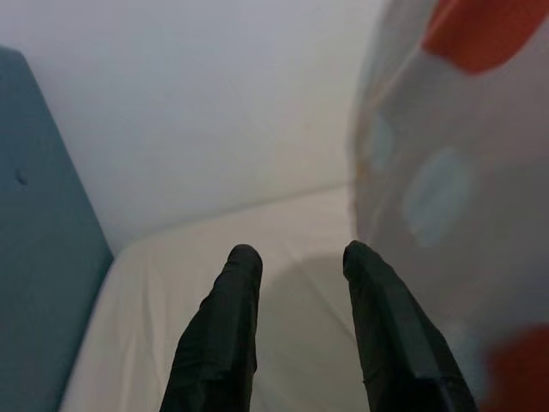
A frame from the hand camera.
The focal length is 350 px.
How far is the surface at (431,342) from where the picture was taken? Answer in centimeters. A rough figure will do. Tell me briefly.
6cm, roughly.
Would you say the surface at (250,299) sits under 3.2cm away from the camera? Reply YES or NO.
NO
hey which is further back, the surface at (210,140) or the surface at (283,278)
Answer in a sentence.
My answer is the surface at (210,140).
Given the surface at (61,388) and the surface at (425,347), return the one farther from the camera. Answer in a sentence.
The surface at (61,388) is further away.
the depth at the surface at (358,303)? Answer in centimeters. A rough figure will do. Answer in a sentence.
It's 9cm away.
The surface at (358,303) from the surface at (283,278), distance? Answer in centimeters. A rough figure will do. Answer in a sentence.
The distance is about 53cm.
